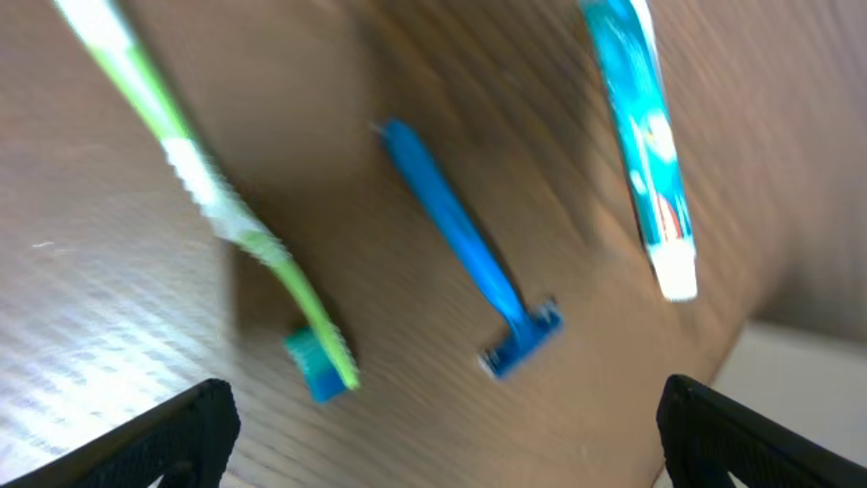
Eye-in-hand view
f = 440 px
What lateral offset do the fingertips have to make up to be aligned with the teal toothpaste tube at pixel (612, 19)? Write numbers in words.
right by eight centimetres

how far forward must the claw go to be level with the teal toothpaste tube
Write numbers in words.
fifteen centimetres

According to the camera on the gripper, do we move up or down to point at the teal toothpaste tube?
up

